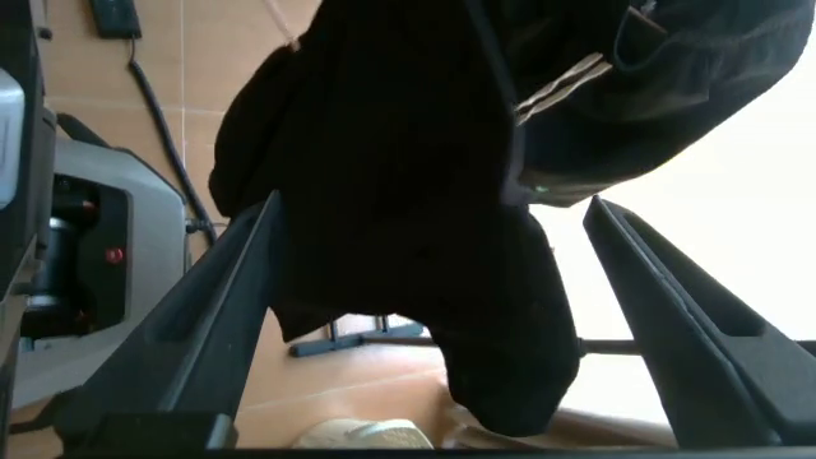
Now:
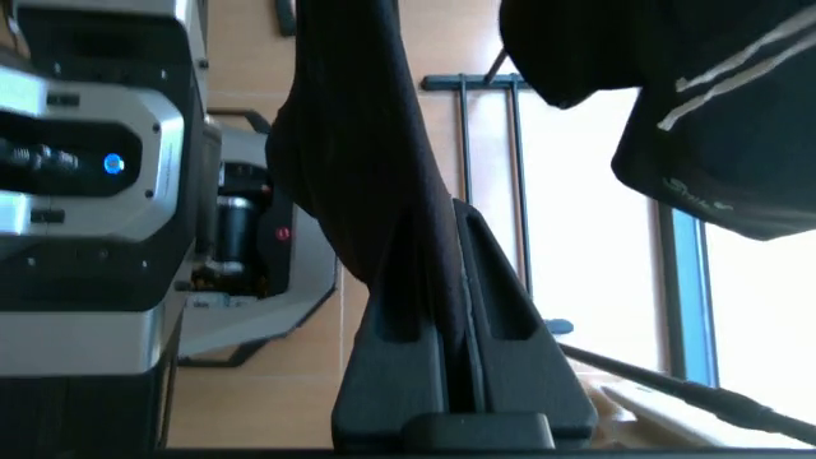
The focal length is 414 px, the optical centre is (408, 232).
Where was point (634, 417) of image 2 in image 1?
hidden
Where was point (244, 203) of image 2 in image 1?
[58, 223]
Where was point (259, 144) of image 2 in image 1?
[81, 154]
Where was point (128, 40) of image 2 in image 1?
out of view
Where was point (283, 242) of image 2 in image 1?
[116, 266]
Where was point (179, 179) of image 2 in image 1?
[18, 162]
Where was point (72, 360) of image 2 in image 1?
out of view
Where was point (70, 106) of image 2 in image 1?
out of view
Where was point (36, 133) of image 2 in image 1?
out of view
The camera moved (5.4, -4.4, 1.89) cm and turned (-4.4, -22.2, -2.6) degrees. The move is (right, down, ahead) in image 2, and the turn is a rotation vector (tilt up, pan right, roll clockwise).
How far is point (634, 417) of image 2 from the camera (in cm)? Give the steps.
Match in image 1: hidden, so can't triangulate
Estimated depth: about 114.7 cm
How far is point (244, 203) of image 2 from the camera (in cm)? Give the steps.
Match in image 1: (58, 223)
Lens distortion: too large to triangulate
Estimated depth: about 97.2 cm
